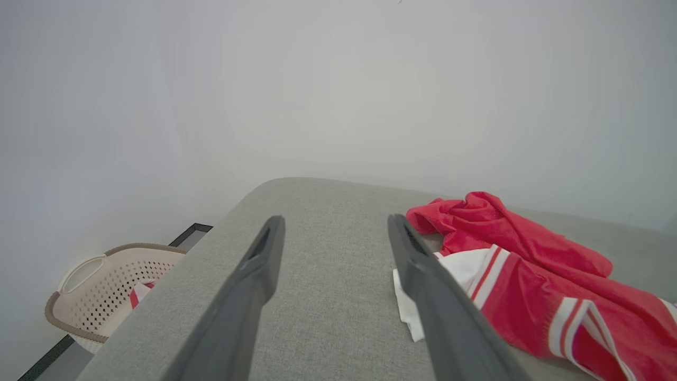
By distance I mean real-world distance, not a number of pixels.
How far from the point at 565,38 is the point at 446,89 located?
23.6 cm

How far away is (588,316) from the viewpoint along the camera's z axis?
18.7 centimetres

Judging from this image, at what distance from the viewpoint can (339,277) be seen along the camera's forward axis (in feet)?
0.996

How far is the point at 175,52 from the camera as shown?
2.002 feet

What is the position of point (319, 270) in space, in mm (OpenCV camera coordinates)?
(-21, 104, 312)

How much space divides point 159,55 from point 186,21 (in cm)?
12.5

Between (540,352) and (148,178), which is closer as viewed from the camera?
(540,352)

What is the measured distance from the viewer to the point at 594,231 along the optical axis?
38.6cm

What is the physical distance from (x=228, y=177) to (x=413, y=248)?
2.499 feet

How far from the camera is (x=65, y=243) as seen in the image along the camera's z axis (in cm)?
49.1

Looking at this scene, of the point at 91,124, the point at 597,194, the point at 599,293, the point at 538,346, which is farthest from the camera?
the point at 597,194

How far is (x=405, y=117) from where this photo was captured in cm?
59.4

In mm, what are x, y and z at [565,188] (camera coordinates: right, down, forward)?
(564, 13, 623)

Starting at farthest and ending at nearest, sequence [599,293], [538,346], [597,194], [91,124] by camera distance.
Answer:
1. [597,194]
2. [91,124]
3. [599,293]
4. [538,346]

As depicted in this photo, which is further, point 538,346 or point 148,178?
point 148,178

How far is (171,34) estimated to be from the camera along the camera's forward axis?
590 millimetres

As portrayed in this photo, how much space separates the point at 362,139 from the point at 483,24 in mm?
332

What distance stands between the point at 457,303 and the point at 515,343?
0.242 meters

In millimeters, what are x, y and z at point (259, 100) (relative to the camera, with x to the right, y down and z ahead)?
(-189, -202, 632)

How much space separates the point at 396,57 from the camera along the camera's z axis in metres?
0.540

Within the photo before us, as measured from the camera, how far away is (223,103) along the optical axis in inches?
25.69

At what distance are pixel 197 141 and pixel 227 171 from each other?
11.3cm

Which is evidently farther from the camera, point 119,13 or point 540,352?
point 119,13
